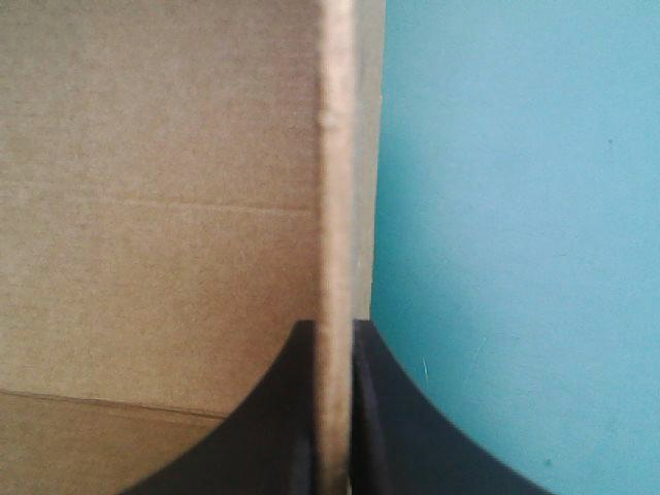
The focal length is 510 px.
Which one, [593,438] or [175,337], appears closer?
[175,337]

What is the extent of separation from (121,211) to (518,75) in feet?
0.726

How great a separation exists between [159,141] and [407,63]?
17.4 cm

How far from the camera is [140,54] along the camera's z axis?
6.69 inches

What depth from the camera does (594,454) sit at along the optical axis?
0.862 ft

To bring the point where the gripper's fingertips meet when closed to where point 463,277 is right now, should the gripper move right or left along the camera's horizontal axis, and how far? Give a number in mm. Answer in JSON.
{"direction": "right", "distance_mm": 73}

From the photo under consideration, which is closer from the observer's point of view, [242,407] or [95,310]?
[242,407]

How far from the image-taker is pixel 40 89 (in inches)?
6.93

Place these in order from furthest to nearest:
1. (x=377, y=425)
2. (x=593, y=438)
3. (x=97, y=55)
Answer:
(x=593, y=438) > (x=97, y=55) > (x=377, y=425)

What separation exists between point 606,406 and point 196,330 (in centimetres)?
21.4

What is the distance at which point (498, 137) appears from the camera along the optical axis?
0.934ft

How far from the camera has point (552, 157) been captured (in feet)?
0.914

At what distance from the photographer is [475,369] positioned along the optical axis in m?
0.276

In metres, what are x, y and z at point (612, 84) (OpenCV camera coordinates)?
(0.152, -0.075, 0.276)

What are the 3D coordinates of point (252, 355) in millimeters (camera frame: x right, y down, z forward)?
(-27, 47, 181)

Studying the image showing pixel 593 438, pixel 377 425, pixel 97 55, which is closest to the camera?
pixel 377 425

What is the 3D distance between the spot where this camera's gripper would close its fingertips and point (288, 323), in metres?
0.059

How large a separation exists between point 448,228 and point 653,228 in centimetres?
10.3

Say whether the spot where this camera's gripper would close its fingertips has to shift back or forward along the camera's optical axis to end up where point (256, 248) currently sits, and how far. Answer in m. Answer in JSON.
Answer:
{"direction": "forward", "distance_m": 0.054}

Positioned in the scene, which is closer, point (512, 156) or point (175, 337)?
point (175, 337)

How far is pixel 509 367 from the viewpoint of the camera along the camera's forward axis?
274 millimetres

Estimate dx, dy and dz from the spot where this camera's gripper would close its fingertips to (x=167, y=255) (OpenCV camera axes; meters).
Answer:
(-0.058, -0.021, 0.057)

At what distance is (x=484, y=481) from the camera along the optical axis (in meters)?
0.062

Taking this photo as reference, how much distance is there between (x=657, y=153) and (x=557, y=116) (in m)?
0.053

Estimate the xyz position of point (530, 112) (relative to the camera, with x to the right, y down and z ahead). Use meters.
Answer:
(0.111, -0.061, 0.282)

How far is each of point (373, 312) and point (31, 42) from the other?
0.204 meters

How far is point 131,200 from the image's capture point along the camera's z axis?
17.8 centimetres
